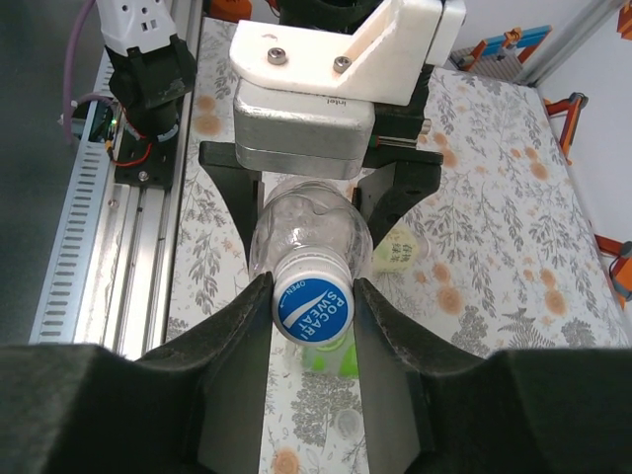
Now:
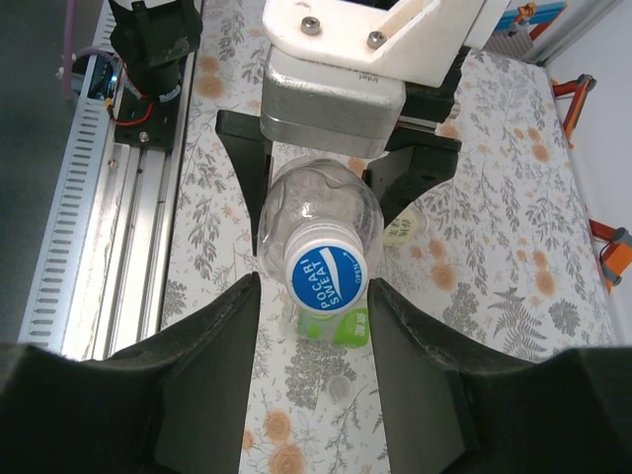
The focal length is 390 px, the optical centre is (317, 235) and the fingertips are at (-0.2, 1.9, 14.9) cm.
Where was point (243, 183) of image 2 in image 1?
[232, 210]
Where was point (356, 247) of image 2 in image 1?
[346, 271]
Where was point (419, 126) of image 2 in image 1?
[399, 142]
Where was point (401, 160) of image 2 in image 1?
[385, 177]
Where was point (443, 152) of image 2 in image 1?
[426, 166]
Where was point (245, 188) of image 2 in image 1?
[235, 215]
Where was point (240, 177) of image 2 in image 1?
[229, 205]
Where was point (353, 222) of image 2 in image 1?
[341, 247]
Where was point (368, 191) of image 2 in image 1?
[356, 213]
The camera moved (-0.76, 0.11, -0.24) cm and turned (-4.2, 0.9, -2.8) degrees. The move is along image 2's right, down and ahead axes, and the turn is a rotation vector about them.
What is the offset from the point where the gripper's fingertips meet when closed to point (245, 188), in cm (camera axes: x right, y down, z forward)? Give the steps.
Same point in image 1: (235, 215)
Lens distortion: small
Corrected for the turn = (235, 215) rotated by (4.2, -0.9, 2.8) degrees = (230, 182)
Disparity in x = 230 − 245 = -15 px
Pixels from centre = 230 − 317 = -87 px
Depth = (focal length × move right − pixels from centre × move ahead) / disparity = (390 × (-0.76) − (-87) × (-0.24)) / (-15) = (-296.4 − 20.88) / (-15) = -317.28 / (-15) = 21.2 cm
Right of the camera = (x − centre x) × depth / focal length = (245 − 317) × 21.2 / 390 = -3.9 cm
Down from the camera = (y − centre y) × depth / focal length = (188 − 235) × 21.2 / 390 = -2.6 cm
From the fingertips = (right, down, depth) − fingertips = (-3.9, -2.6, 21.2) − (-0.2, 1.9, 14.9) = (-3.7, -4.5, 6.3) cm
Is that point where the fingertips would close? no
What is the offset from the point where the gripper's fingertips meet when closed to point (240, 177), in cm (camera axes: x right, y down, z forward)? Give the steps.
Same point in image 1: (229, 205)
Lens distortion: small
Corrected for the turn = (229, 205) rotated by (4.2, -0.9, 2.8) degrees = (224, 171)
Disparity in x = 224 − 240 = -16 px
Pixels from centre = 224 − 317 = -93 px
Depth = (focal length × move right − pixels from centre × move ahead) / disparity = (390 × (-0.76) − (-93) × (-0.24)) / (-16) = (-296.4 − 22.32) / (-16) = -318.72 / (-16) = 19.9 cm
Right of the camera = (x − centre x) × depth / focal length = (240 − 317) × 19.9 / 390 = -3.9 cm
Down from the camera = (y − centre y) × depth / focal length = (177 − 235) × 19.9 / 390 = -3.0 cm
From the fingertips = (right, down, depth) − fingertips = (-3.9, -3.0, 19.9) − (-0.2, 1.9, 14.9) = (-3.7, -4.9, 5.0) cm
Is that point where the fingertips would close? no
